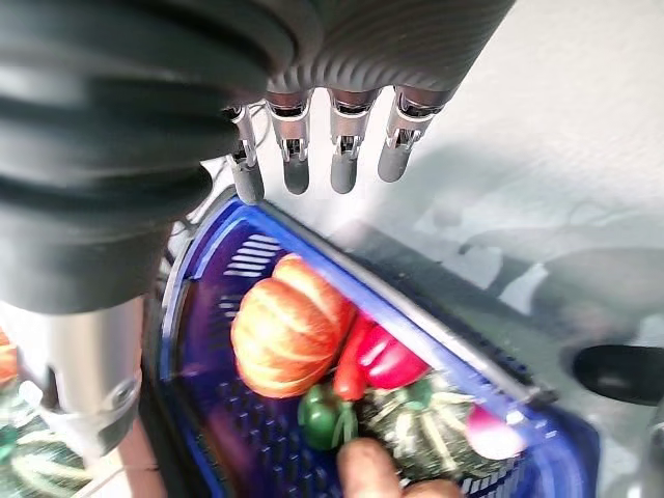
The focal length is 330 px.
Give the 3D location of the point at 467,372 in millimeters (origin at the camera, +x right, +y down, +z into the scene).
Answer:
(111, 80, 242)

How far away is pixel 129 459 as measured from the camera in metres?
0.378

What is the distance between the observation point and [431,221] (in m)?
0.680

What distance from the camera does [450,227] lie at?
65.3 cm

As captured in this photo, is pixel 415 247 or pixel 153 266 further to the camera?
pixel 415 247

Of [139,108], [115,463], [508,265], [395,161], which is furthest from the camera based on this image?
[508,265]

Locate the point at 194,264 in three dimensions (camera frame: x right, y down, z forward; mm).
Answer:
(-167, -1, 449)

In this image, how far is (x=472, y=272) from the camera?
62.1 centimetres

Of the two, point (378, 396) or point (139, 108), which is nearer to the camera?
point (139, 108)

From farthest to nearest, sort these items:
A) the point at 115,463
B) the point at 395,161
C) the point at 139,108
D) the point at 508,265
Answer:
the point at 508,265 → the point at 115,463 → the point at 395,161 → the point at 139,108

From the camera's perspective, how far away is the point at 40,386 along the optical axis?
62 millimetres

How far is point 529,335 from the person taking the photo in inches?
21.99

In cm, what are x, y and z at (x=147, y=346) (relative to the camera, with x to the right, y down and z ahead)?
(-25.4, 12.2, 49.6)

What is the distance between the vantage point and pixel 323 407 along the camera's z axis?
44.7cm

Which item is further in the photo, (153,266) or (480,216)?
(480,216)

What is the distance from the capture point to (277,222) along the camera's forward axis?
36.1cm

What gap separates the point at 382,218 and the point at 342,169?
59.6cm

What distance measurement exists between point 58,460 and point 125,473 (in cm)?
8.9

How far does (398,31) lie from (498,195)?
2.067 ft

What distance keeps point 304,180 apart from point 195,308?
0.368m

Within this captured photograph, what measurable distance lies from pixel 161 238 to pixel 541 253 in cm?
64.6

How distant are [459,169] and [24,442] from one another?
805 mm

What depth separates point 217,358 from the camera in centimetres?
53.5
